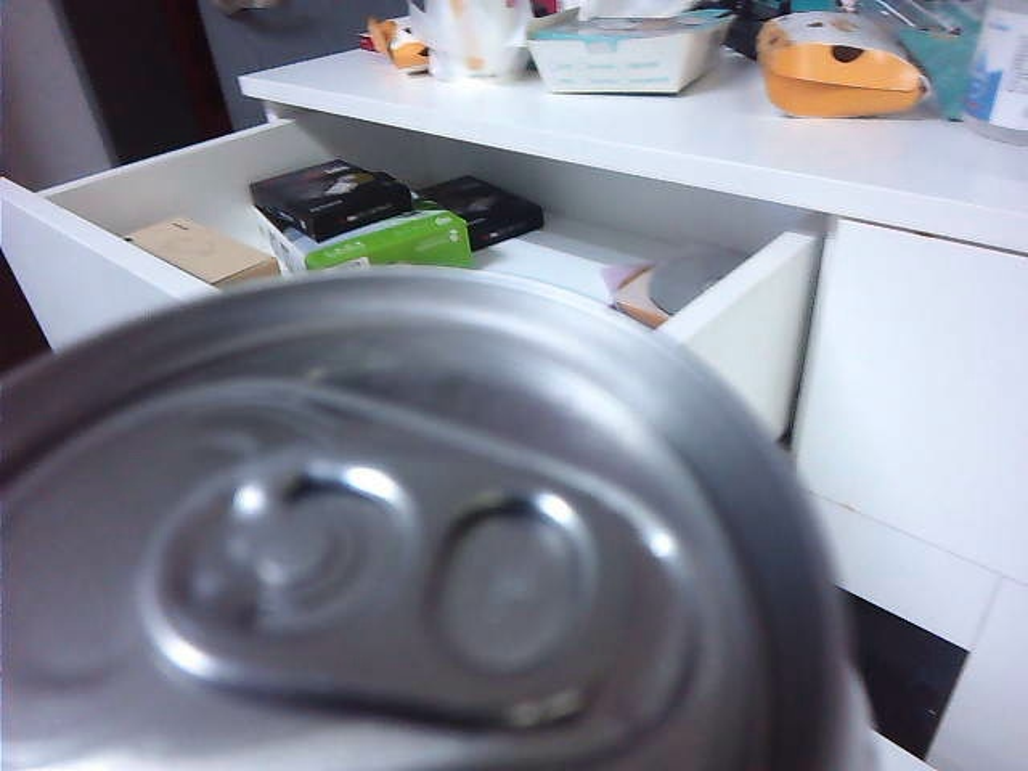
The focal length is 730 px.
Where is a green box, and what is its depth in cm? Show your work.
Location: (429, 236)
Edges: (332, 240), (467, 237)
Apparent span = sqrt((467 - 332)^2 + (240 - 237)^2) = 135 px
Actual span: about 11.1 cm
Distance = focal length * actual span / apparent span = 730 * 11.1 / 135 = 60.0 cm
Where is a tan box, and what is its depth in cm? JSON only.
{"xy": [209, 256], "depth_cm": 59.4}
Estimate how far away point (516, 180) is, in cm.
73.0
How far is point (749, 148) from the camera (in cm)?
43.9
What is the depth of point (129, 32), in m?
1.672
